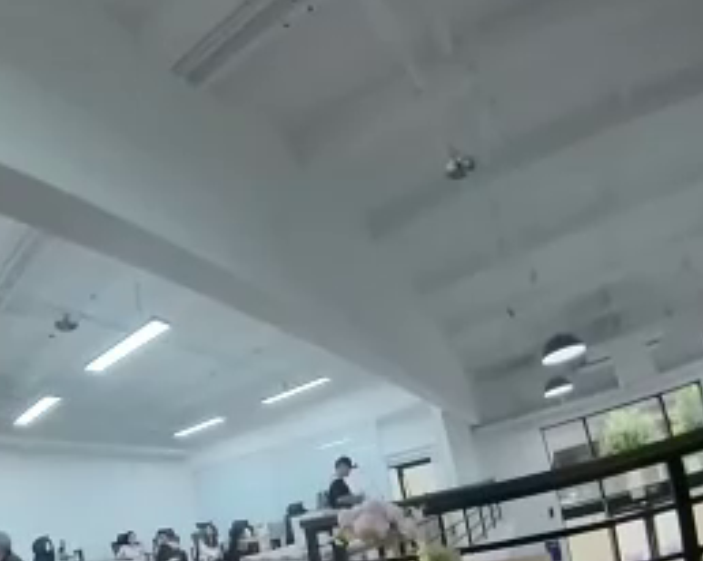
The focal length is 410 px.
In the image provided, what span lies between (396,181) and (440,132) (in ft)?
1.868

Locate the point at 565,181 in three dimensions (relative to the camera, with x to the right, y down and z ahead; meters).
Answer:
(2.142, -1.065, 4.290)

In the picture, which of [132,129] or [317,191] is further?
[317,191]

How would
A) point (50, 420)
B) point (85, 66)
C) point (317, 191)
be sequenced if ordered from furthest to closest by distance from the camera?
point (50, 420)
point (317, 191)
point (85, 66)

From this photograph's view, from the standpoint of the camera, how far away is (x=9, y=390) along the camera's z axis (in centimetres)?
458.7

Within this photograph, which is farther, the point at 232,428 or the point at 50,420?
the point at 232,428

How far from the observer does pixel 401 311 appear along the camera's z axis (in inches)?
172.85

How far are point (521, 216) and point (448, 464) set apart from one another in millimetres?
3164

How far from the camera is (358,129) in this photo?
9.926 feet

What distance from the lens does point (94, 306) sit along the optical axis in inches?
153.93

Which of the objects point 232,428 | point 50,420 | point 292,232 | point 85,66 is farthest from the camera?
point 232,428

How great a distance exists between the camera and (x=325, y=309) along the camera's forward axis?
265.4 centimetres

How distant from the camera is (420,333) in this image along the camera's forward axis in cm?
490.2

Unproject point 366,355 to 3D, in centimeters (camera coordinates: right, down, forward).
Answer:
(12.8, 57.3, 325.3)

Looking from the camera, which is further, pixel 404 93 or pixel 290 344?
pixel 290 344

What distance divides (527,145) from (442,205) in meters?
0.928

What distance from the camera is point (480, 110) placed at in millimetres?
3344

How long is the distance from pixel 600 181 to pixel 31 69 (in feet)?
15.841

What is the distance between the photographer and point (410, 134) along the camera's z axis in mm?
3391

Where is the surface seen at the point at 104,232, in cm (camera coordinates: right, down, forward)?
(-87.3, -22.2, 137.2)

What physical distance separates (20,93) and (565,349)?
483.2 centimetres

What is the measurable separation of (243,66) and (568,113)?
2.652 m

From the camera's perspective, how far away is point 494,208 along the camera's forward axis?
14.555 feet
